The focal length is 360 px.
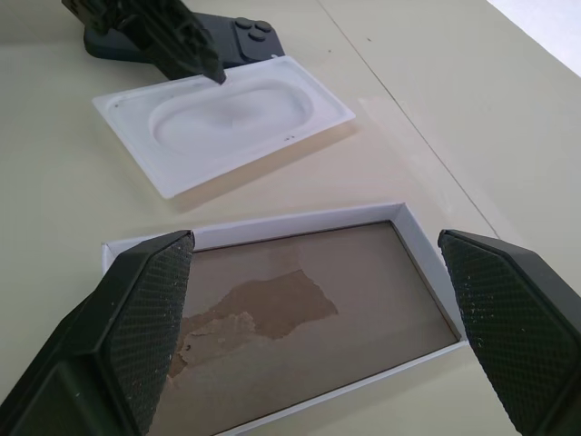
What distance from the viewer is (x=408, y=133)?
1.049 feet

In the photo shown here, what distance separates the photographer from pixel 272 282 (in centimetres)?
19.8

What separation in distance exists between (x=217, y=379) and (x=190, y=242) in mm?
89

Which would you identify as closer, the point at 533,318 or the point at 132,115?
the point at 533,318

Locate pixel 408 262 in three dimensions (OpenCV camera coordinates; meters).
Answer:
(0.079, 0.028, 0.229)

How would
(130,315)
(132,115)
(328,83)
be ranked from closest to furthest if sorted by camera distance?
(130,315)
(132,115)
(328,83)

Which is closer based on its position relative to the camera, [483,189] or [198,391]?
[198,391]

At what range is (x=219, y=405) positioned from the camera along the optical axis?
0.155 m

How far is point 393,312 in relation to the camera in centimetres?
20.4

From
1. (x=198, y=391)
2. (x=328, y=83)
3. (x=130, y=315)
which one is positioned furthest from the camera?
(x=328, y=83)

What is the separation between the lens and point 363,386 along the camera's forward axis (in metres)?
0.174

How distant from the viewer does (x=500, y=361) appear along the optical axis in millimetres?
73

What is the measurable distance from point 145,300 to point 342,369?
0.442ft

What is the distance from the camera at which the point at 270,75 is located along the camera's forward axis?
31.5 cm

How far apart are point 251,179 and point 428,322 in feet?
0.460

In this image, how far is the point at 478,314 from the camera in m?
0.081

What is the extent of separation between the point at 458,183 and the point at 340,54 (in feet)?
0.633

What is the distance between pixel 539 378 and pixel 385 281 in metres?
0.155

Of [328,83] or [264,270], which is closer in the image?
[264,270]

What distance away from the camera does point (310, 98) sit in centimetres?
31.2

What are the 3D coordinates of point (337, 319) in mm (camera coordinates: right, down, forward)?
(28, 55, 193)

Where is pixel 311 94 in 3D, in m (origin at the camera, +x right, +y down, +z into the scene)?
(0.023, -0.110, 0.317)

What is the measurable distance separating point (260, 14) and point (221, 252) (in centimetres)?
31.5
